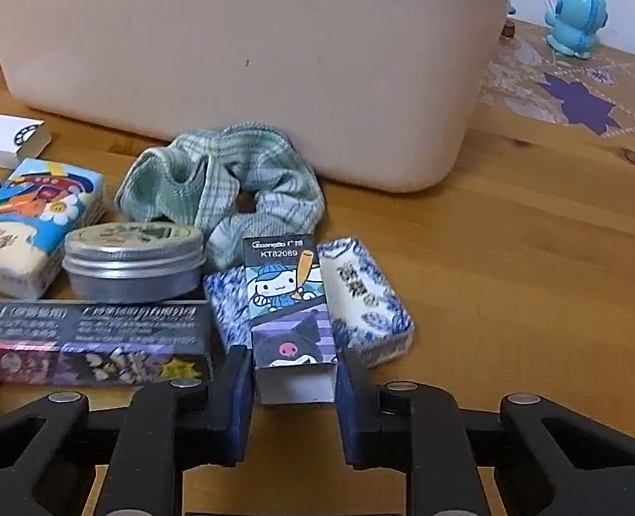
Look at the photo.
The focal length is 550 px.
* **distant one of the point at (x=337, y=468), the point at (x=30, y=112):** The point at (x=30, y=112).
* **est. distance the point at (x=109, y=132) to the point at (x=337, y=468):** 22.2 cm.
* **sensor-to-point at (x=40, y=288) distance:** 20.4 cm.
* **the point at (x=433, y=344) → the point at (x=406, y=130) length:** 9.1 cm.
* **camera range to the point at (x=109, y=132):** 29.4 cm.
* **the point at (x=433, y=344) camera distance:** 21.5 cm.
